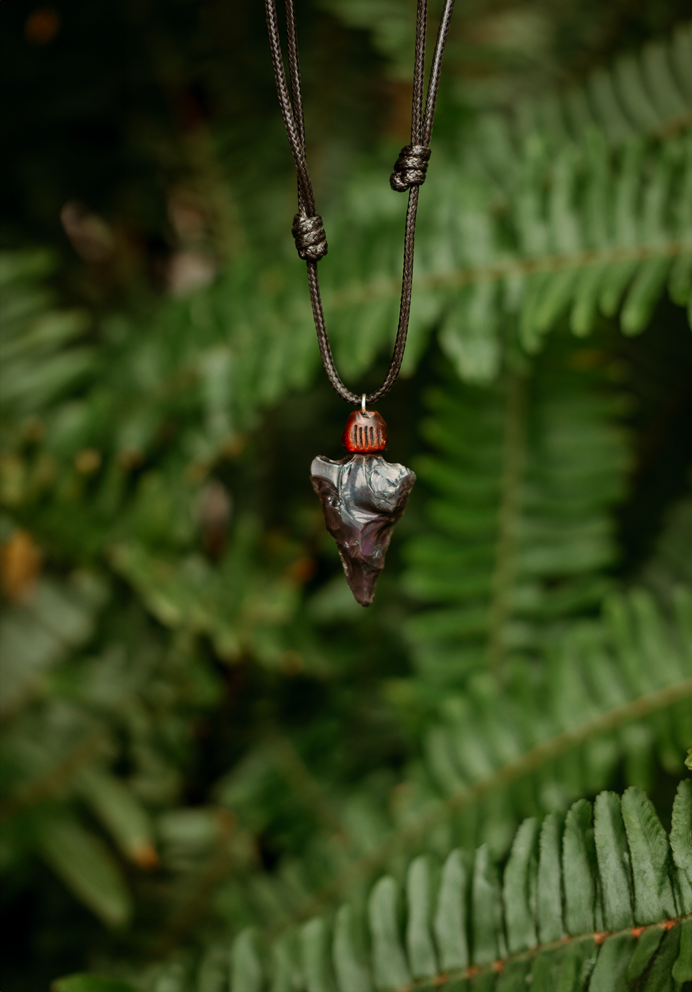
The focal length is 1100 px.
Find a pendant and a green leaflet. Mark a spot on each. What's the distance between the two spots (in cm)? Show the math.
Pendant: pixel (361, 500), depth ≈ 26.6 cm
Green leaflet: pixel (647, 859), depth ≈ 23.1 cm
Difference across the image ≈ 9.6 cm
Depth difference = 26.6 − 23.1 = 3.5 cm
Distance = √(difference across the image² + depth difference²) = √(9.6² + 3.5²) = 10.2 cm
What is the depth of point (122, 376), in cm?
35.6
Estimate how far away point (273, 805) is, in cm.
34.8
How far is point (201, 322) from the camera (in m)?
0.344
